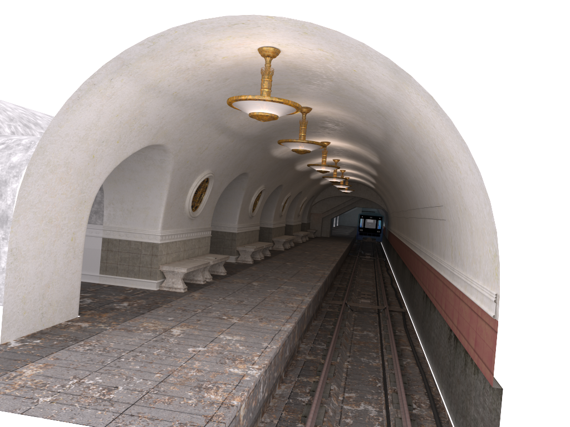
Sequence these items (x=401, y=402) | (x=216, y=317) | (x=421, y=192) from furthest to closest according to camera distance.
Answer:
1. (x=421, y=192)
2. (x=216, y=317)
3. (x=401, y=402)

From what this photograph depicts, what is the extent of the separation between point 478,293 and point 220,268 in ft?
27.3

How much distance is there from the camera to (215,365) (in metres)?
5.85

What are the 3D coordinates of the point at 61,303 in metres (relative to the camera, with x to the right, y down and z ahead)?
(-3.20, 1.29, 7.08)

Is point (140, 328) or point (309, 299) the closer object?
point (140, 328)

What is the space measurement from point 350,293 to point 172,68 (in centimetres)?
1267

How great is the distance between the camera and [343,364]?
990 centimetres

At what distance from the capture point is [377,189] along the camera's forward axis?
2815 cm

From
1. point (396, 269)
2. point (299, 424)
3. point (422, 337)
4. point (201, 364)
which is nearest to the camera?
point (201, 364)

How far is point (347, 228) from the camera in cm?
5894

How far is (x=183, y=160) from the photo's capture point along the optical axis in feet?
32.7

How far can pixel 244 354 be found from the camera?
6326 millimetres

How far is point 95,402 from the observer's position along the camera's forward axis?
14.8 feet

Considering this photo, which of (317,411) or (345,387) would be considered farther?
(345,387)

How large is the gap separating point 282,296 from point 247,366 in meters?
4.79

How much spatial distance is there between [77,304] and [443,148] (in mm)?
5725

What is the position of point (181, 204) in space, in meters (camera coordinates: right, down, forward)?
(-2.31, -0.19, 11.05)

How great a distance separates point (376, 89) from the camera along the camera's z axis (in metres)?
6.78

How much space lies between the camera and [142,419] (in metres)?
4.27

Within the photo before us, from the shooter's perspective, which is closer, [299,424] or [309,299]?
[299,424]

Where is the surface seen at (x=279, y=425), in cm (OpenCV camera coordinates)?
(-8, 288, 670)

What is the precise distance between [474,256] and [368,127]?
4615 mm

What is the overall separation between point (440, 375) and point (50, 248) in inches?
264
